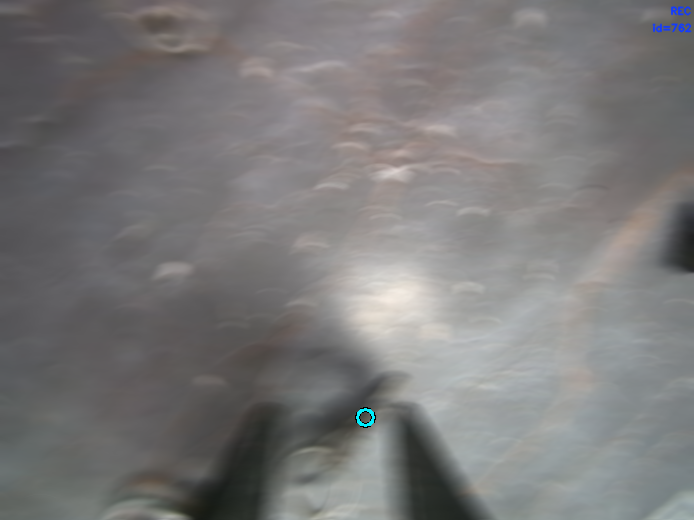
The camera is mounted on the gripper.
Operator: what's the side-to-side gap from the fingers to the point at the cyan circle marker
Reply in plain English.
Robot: Just about 0.5 inches to the right.
